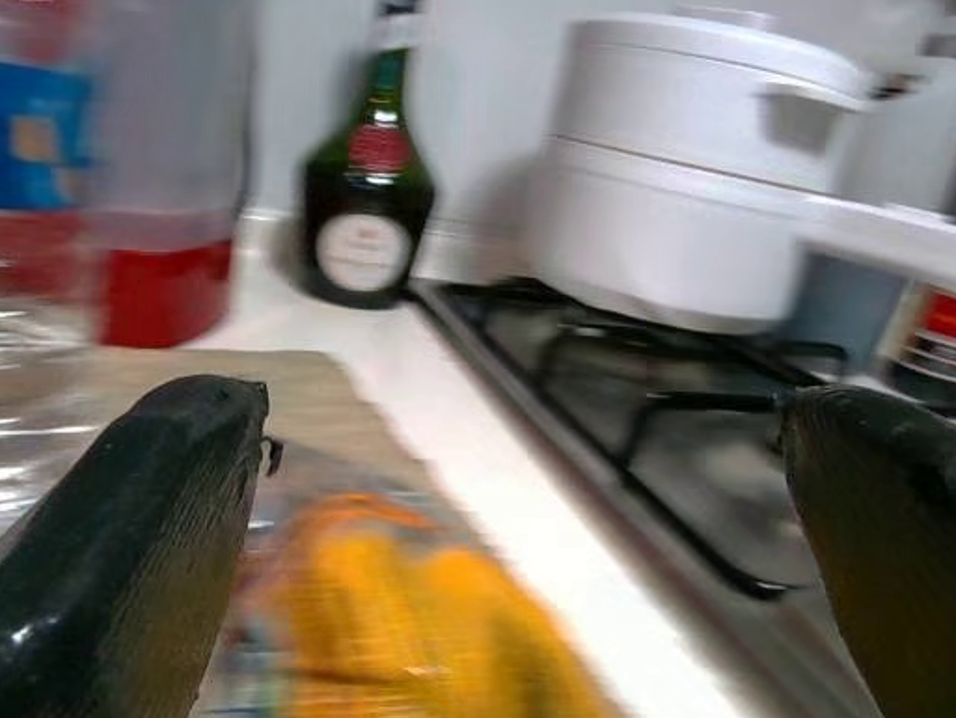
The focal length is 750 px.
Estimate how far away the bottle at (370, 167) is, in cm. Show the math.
Real span ≈ 20.8 cm
Edge pixels: (362, 306), (380, 1)
Apparent span = √((380 − 362)² + (306 − 1)²) = 306 px
Distance = focal length × real span ÷ apparent span = 750 × 20.8 ÷ 306 = 51.0 cm
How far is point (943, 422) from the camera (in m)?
0.077
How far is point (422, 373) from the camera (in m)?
0.451
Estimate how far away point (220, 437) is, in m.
0.080
